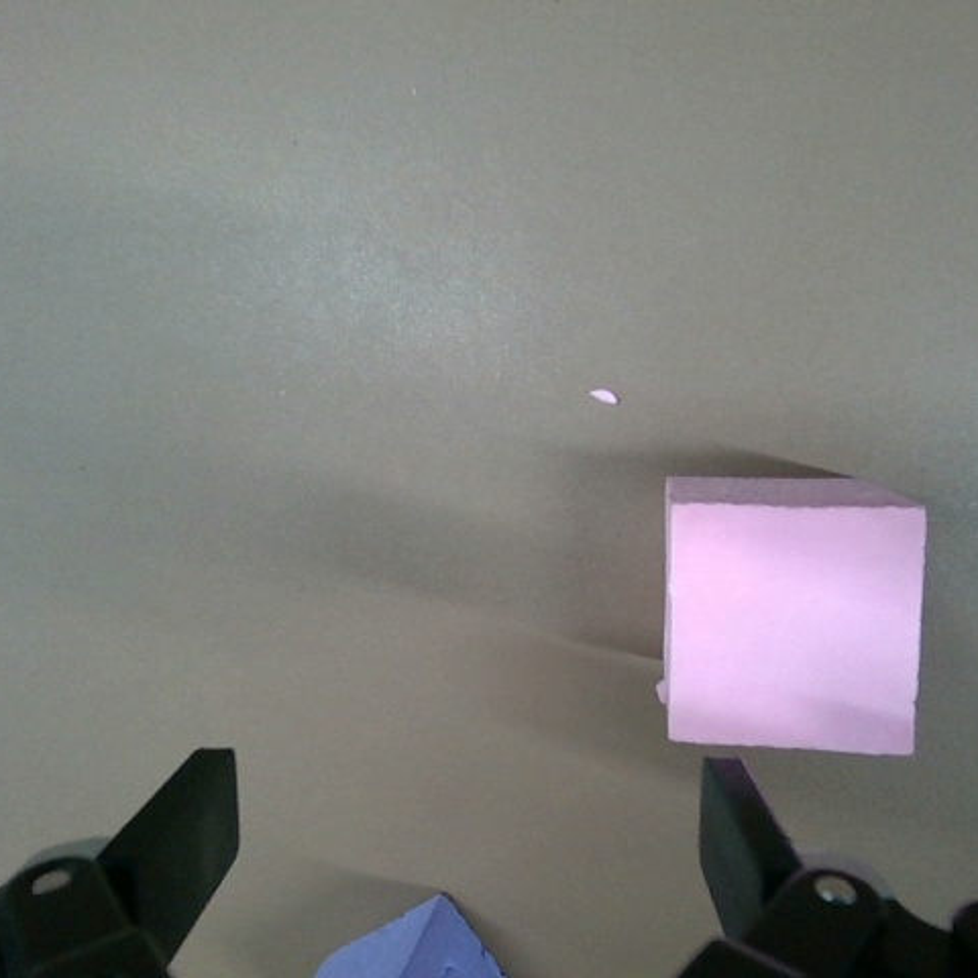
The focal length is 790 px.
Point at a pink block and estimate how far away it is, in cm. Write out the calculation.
Pixel: (795, 575)
Endpoints: (667, 610), (920, 618)
Size in the image = sqrt((920 - 667)^2 + (618 - 610)^2) = 253 px
True size ≈ 5.9 cm
Depth = focal length * true size / size in the image = 790 * 5.9 / 253 = 18.4 cm
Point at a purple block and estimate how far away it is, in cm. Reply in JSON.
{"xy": [428, 942], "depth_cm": 26.6}
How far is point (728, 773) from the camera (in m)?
0.141
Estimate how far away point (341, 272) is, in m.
0.259
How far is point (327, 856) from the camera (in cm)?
29.4
